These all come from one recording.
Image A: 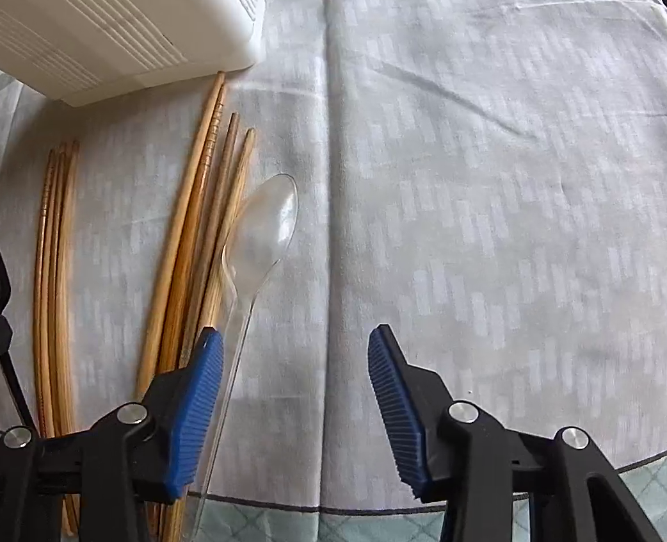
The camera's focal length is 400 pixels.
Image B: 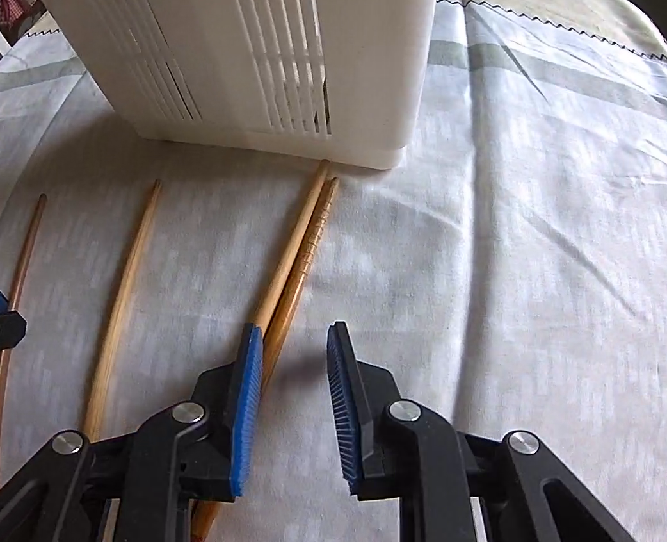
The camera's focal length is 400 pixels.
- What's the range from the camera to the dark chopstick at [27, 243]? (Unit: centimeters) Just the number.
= 15.4
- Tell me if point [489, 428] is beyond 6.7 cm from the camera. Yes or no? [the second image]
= Yes.
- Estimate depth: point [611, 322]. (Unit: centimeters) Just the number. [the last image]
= 13.2
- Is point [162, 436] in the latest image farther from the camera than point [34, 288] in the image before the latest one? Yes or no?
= No.
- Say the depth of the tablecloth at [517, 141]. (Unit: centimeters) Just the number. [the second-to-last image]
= 14.3
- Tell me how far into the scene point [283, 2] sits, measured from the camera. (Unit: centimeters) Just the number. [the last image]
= 8.7
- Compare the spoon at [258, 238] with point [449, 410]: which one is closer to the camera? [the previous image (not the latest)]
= point [449, 410]
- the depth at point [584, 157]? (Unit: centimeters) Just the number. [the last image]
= 15.9
